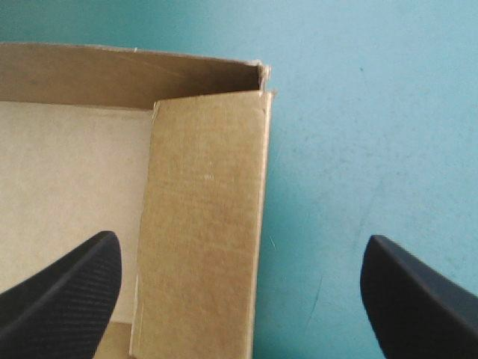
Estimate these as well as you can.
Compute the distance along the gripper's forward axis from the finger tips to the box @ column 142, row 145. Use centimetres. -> The box @ column 142, row 145 is 18.8 centimetres ahead.
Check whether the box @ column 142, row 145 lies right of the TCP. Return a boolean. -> false
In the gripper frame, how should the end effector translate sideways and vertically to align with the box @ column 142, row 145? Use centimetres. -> It's 8.1 centimetres to the left and 2.2 centimetres down.
